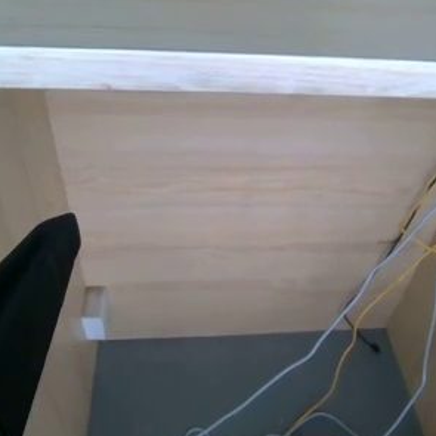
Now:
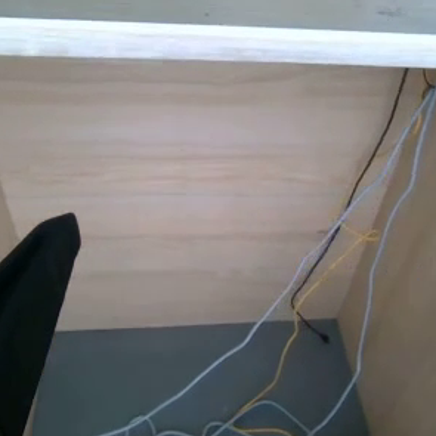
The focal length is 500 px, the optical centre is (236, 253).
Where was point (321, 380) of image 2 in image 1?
[375, 391]
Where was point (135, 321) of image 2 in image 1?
[185, 331]
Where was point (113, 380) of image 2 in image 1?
[166, 392]
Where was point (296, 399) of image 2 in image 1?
[352, 411]
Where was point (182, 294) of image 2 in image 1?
[235, 305]
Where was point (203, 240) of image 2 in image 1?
[262, 250]
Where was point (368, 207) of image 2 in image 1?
[432, 217]
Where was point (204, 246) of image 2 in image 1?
[263, 256]
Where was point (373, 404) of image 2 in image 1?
[432, 416]
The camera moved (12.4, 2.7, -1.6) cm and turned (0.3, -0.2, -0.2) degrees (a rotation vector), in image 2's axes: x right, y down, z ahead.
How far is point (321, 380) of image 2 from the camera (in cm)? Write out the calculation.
Match in image 1: (375, 391)
Lens distortion: small
With the camera's turn undone = (375, 391) rotated by (-0.3, 0.2, 0.2) degrees = (377, 394)
Shift in x = 377 − 321 = 56 px
Pixels from centre = 377 − 236 = 141 px
Depth = (focal length × move right − pixels from centre × move ahead) / shift = (500 × 12.4 − 141 × (-1.6)) / 56 = (6200 − (-225.6)) / 56 = 6425.6 / 56 = 114.7 cm
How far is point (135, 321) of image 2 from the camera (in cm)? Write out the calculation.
Match in image 1: (185, 331)
Lens distortion: small
With the camera's turn undone = (185, 331) rotated by (-0.3, 0.2, 0.2) degrees = (186, 333)
Shift in x = 186 − 135 = 51 px
Pixels from centre = 186 − 236 = -50 px
Depth = (focal length × move right − pixels from centre × move ahead) / shift = (500 × 12.4 − (-50) × (-1.6)) / 51 = (6200 − 80) / 51 = 6120 / 51 = 120.0 cm
